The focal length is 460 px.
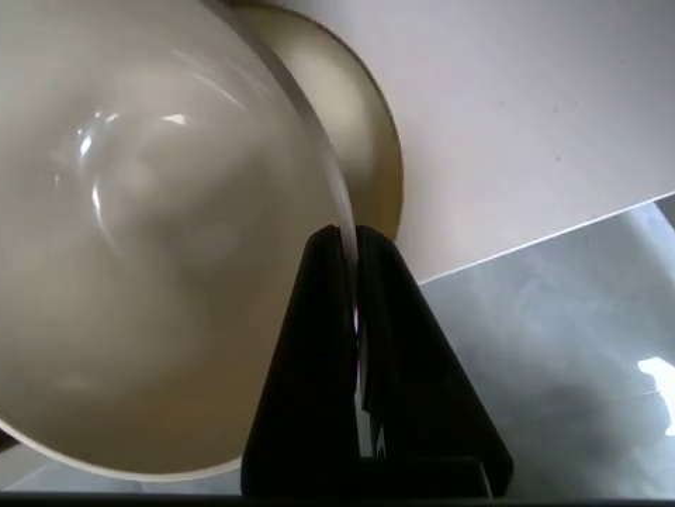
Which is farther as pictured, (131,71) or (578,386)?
(578,386)

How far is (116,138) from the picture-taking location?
17.4 centimetres

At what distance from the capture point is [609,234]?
51.5 centimetres

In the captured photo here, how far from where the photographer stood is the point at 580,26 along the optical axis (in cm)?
16.8

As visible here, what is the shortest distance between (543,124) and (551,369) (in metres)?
0.450

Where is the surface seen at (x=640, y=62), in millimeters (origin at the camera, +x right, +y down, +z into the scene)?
(105, -66, 163)

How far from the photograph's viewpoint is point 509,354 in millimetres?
560

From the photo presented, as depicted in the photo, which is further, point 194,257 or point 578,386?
point 578,386

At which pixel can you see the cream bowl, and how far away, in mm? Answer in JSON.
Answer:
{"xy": [106, 211], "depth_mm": 181}

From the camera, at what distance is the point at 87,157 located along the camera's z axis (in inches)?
6.88

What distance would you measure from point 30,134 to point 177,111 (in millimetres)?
55

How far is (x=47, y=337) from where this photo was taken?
168 mm

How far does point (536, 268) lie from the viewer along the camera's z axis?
0.541 metres

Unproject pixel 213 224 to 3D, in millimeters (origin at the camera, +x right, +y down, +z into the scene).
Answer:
(-49, -11, 179)

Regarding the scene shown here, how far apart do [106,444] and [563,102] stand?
0.205m

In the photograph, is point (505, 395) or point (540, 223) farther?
point (505, 395)

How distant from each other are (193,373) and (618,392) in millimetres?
522

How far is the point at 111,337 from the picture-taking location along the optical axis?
178 mm
